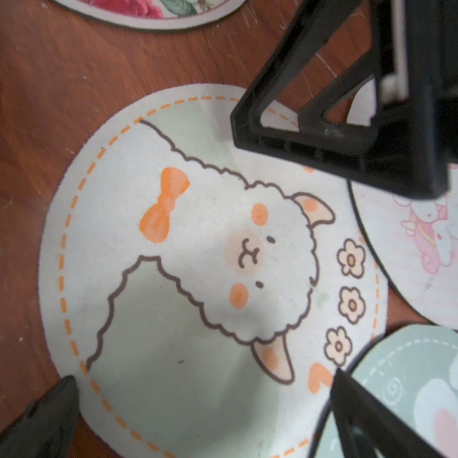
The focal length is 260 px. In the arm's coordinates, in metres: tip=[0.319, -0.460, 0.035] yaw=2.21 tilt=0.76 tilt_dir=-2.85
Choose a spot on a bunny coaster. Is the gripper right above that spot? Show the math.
Bunny coaster: pixel (432, 396)
Going straight down, the gripper lands at: (195, 368)
Gap right in the image ≈ 0.140 m
Gap up in the image ≈ -0.023 m
Image right, in the arm's axes = (cos(yaw), sin(yaw)) = (cos(2.21), sin(2.21)) = (-0.597, 0.803)
Image up, in the arm's axes = (-sin(yaw), cos(yaw)) = (-0.803, -0.597)
Move = gap right · image right + gap up · image up = 0.140 · (-0.597, 0.803) + (-0.023) · (-0.803, -0.597) = (-0.065, 0.126) m
Target = tip + move = (0.319, -0.460) + (-0.065, 0.126) = (0.254, -0.334) m
Distance to move = √((-0.065)² + 0.126²) = 0.142 m
Lined up (within 0.02 m)? 0.142 ≥ 0.02, so no
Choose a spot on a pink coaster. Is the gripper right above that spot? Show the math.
Pink coaster: pixel (448, 253)
Going straight down, the gripper lands at: (195, 368)
Gap right in the image ≈ 0.173 m
Gap up in the image ≈ 0.055 m
Image right, in the arm's axes = (cos(yaw), sin(yaw)) = (cos(2.21), sin(2.21)) = (-0.597, 0.803)
Image up, in the arm's axes = (-sin(yaw), cos(yaw)) = (-0.803, -0.597)
Move = gap right · image right + gap up · image up = 0.173 · (-0.597, 0.803) + 0.055 · (-0.803, -0.597) = (-0.147, 0.106) m
Target = tip + move = (0.319, -0.460) + (-0.147, 0.106) = (0.172, -0.354) m
Distance to move = √((-0.147)² + 0.106²) = 0.181 m
Lined up (within 0.02 m)? 0.181 ≥ 0.02, so no
